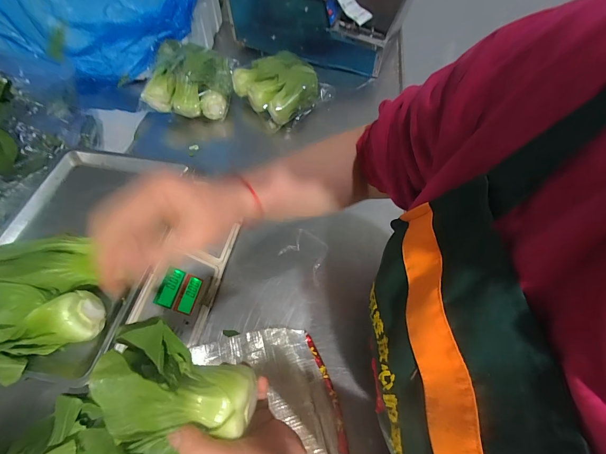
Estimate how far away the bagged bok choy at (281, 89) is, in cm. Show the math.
Opposite edges: (249, 103), (312, 66)
Physical size ≈ 17.8 cm
Size in the image = √((312 − 249)² + (103 − 66)²) = 73 px
Focal length ≈ 300 px
Distance = focal length × physical size / size in the image = 300 × 17.8 / 73 = 73.2 cm
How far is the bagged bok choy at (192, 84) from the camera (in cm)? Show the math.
Opposite edges: (151, 72), (232, 90)
Physical size ≈ 19.7 cm
Size in the image = √((232 − 151)² + (90 − 72)²) = 83 px
Distance = focal length × physical size / size in the image = 300 × 19.7 / 83 = 71.2 cm
